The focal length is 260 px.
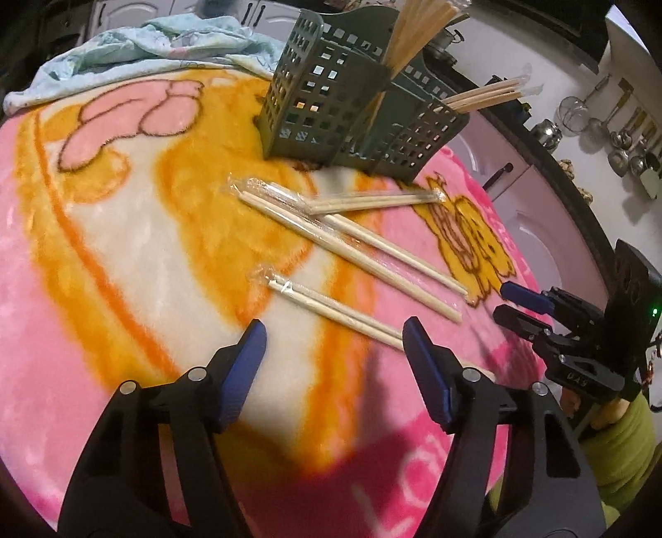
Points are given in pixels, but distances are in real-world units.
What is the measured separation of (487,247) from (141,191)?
0.378 meters

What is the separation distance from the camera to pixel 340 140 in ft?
0.653

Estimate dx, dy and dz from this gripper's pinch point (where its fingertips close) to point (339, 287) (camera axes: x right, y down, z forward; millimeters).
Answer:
(6, -21, 23)

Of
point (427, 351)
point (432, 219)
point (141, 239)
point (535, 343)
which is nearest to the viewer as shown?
point (427, 351)

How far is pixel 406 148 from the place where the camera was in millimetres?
228

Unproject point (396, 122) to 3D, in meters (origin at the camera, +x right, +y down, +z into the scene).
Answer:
(0.058, -0.124, 0.196)

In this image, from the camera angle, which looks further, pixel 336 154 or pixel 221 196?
pixel 336 154

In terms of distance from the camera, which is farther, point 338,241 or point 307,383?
point 338,241

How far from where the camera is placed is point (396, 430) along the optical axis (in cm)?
11.8

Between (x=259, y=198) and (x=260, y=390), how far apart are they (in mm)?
115

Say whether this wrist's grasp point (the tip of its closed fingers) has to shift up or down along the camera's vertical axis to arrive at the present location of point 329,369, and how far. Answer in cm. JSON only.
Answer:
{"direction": "down", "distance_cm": 2.0}

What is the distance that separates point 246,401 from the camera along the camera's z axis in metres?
0.096

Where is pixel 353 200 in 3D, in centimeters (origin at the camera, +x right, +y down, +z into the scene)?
(1.8, -4.9, 19.4)

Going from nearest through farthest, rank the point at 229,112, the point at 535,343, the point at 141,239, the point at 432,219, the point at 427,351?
the point at 427,351 → the point at 141,239 → the point at 535,343 → the point at 229,112 → the point at 432,219

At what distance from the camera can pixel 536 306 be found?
0.180 metres

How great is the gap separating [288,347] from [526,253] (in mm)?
563

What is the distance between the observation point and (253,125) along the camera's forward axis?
0.206 meters

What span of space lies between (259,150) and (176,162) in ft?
0.232

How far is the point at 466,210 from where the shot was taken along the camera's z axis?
1.100ft

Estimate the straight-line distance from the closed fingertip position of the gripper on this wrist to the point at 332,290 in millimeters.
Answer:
27

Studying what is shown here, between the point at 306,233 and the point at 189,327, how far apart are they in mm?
92

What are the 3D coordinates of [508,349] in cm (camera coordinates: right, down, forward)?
(18.5, 9.0, 20.7)

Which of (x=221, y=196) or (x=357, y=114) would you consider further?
(x=357, y=114)

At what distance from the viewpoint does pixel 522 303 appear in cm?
19.0

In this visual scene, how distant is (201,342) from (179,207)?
81 millimetres

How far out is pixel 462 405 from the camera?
6.3 centimetres

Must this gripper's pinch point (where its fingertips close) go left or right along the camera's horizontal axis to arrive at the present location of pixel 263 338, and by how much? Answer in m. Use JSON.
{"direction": "left", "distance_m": 0.030}
